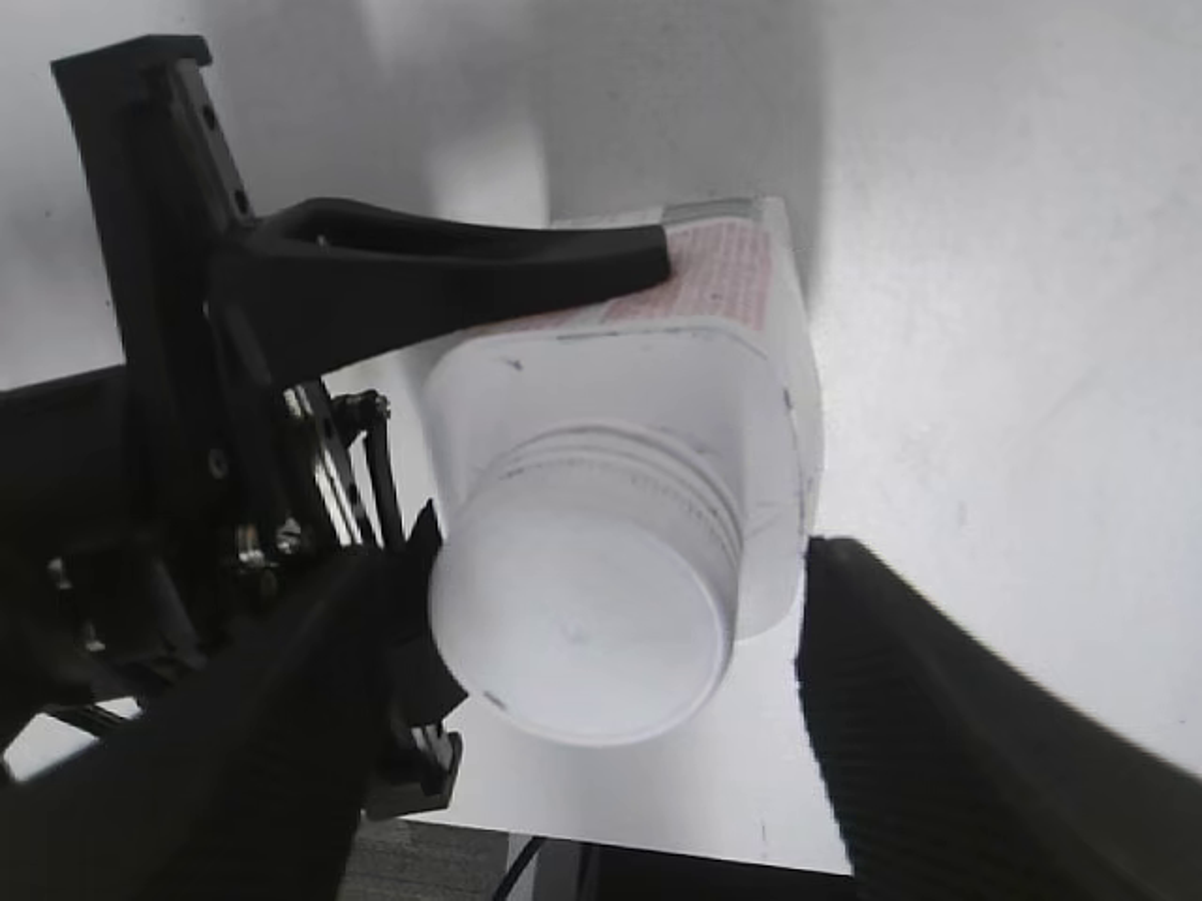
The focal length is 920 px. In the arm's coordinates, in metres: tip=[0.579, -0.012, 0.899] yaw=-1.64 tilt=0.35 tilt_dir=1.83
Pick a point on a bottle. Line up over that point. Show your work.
Bottle: pixel (628, 442)
Going straight down, the gripper lands at: (596, 609)
Offset right in the image ≈ -0.002 m
Offset up in the image ≈ 0.014 m
Image right, in the arm's axes = (cos(yaw), sin(yaw)) = (cos(-1.64), sin(-1.64)) = (-0.069, -0.998)
Image up, in the arm's axes = (-sin(yaw), cos(yaw)) = (0.998, -0.069)
Move = offset right * image right + offset up * image up = -0.002 * (-0.069, -0.998) + 0.014 * (0.998, -0.069) = (0.014, 0.001) m
Target = tip + move = (0.579, -0.012) + (0.014, 0.001) = (0.593, -0.011) m
Length of the move = sqrt(0.014^2 + 0.001^2) = 0.014 m
Lined up to begin with (within 0.02 m)? 0.014 < 0.02, so yes
